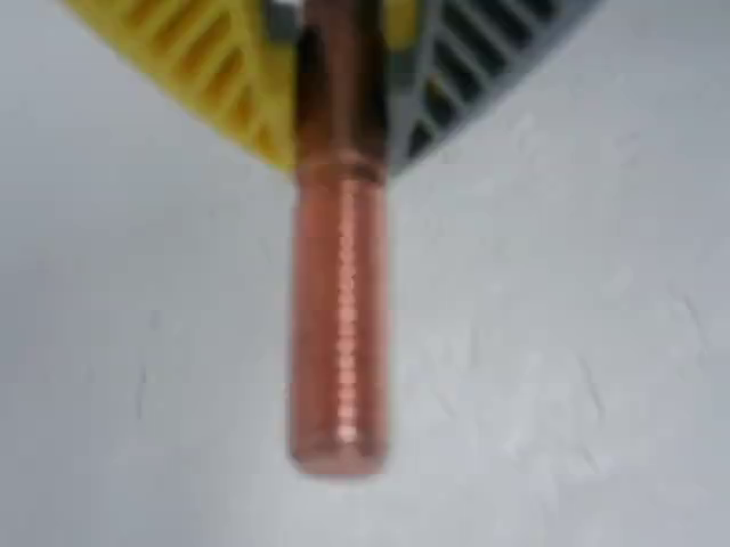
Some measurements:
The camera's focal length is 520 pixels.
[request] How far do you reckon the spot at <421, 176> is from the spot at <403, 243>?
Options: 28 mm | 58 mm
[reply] 28 mm
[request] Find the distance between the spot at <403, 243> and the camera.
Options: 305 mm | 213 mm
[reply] 213 mm
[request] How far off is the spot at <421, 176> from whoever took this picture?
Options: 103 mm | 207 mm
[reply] 207 mm
